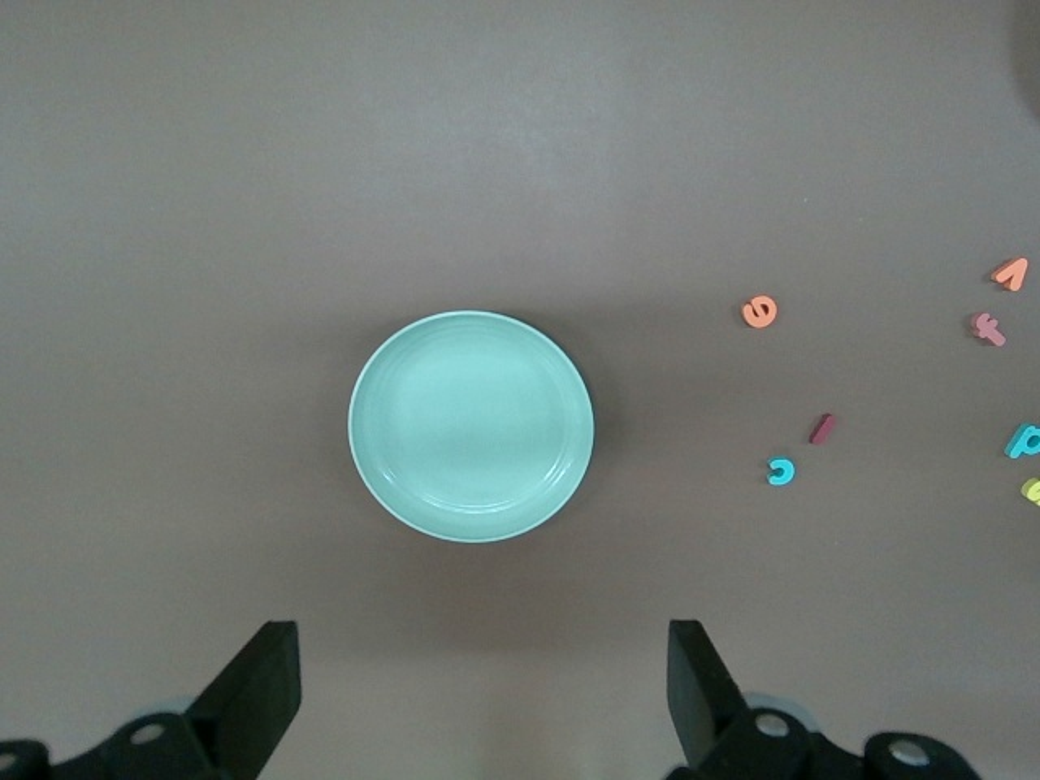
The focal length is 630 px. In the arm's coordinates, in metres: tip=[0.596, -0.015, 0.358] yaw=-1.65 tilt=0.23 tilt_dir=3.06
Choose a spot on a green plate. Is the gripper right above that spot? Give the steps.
Green plate: pixel (472, 426)
Going straight down, the gripper lands at: (511, 337)
Error right in the image: about -0.034 m
Error up in the image: about -0.077 m
Image right, in the arm's axes = (cos(yaw), sin(yaw)) = (cos(-1.65), sin(-1.65)) = (-0.079, -0.997)
Image up, in the arm's axes = (-sin(yaw), cos(yaw)) = (0.997, -0.079)
Move = error right * image right + error up * image up = -0.034 * (-0.079, -0.997) + (-0.077) * (0.997, -0.079) = (-0.074, 0.040) m
Goal = tip + move = (0.596, -0.015) + (-0.074, 0.040) = (0.522, 0.025) m
Distance to move = sqrt((-0.074)^2 + 0.040^2) = 0.084 m
Lined up (within 0.02 m)? 0.084 >= 0.02, so no
